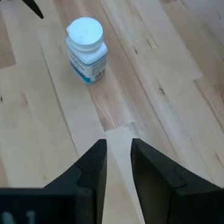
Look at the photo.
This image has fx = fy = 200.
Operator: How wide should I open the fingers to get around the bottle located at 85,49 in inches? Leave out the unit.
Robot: 1.9
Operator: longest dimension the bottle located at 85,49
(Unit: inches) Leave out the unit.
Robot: 3.4
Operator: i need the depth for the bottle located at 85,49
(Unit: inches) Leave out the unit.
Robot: 9.1
